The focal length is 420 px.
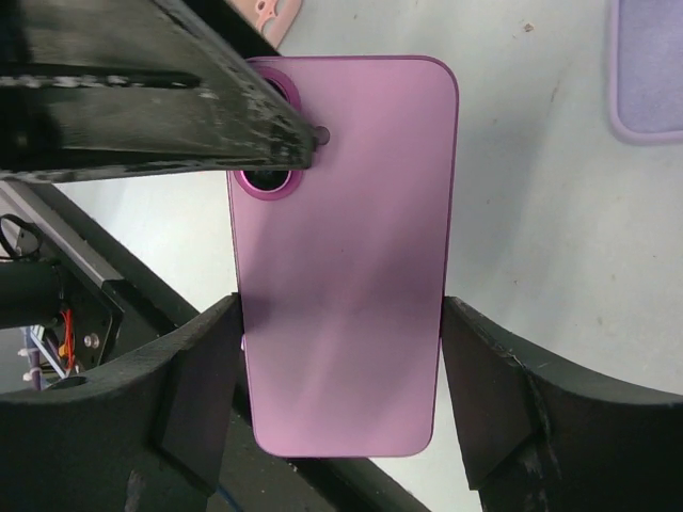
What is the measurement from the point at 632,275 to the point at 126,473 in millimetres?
199

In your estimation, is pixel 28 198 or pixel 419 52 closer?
pixel 419 52

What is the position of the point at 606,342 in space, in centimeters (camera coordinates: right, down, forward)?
(11.7, 3.8, 18.5)

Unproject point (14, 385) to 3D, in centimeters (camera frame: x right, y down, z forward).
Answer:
(-39.1, 15.0, 48.7)

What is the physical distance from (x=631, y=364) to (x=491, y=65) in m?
0.157

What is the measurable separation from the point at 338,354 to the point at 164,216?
0.256 m

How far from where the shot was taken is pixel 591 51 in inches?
7.45

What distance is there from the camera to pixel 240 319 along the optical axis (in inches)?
5.61

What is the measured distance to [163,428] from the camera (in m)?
0.083

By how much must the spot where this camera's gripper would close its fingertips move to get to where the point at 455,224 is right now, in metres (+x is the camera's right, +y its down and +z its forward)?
(0.059, -0.035, 0.072)

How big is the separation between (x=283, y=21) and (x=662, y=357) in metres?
0.289

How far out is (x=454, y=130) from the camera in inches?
4.95

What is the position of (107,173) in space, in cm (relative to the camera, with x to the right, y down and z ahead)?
(-6.2, -2.2, 10.8)

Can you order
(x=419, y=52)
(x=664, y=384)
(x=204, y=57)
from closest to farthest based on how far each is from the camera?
(x=204, y=57), (x=664, y=384), (x=419, y=52)

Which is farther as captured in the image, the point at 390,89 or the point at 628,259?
the point at 628,259

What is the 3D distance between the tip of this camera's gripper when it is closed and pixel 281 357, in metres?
0.029

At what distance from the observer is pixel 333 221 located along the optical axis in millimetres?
133

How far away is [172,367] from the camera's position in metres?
0.088

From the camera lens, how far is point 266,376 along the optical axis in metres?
0.154

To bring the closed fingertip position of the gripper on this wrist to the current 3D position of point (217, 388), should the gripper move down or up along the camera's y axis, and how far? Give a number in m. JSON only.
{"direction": "down", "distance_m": 0.020}

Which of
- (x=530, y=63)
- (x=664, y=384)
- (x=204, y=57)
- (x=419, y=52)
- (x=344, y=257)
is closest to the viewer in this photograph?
(x=204, y=57)

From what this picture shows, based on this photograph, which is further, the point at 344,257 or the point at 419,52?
the point at 419,52

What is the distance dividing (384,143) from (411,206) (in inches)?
0.84

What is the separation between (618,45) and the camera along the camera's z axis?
0.595ft

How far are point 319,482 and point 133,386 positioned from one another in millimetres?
228

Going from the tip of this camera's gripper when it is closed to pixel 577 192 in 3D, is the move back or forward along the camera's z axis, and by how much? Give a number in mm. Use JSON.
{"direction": "forward", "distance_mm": 42}

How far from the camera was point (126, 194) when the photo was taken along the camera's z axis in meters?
0.375
